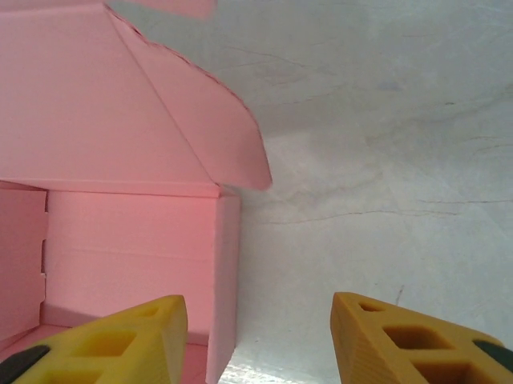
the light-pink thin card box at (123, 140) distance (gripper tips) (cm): 10
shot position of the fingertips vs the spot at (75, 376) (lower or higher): higher
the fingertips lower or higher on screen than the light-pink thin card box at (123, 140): lower
